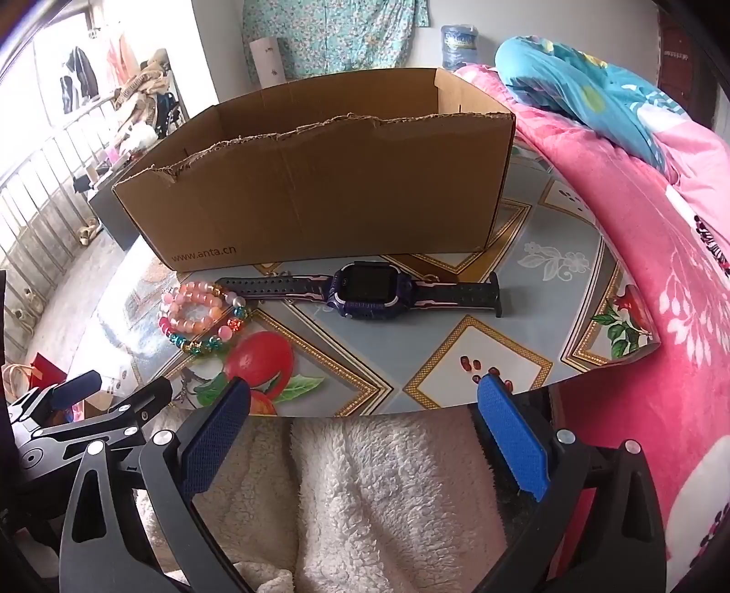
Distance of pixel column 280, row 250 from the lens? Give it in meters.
Around 0.214 m.
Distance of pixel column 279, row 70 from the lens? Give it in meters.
Around 1.442 m.
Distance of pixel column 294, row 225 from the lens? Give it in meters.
Around 0.193 m.
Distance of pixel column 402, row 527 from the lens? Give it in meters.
Around 0.122 m.
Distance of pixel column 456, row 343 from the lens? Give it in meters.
Around 0.167 m.
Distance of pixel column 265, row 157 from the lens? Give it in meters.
Around 0.145 m.
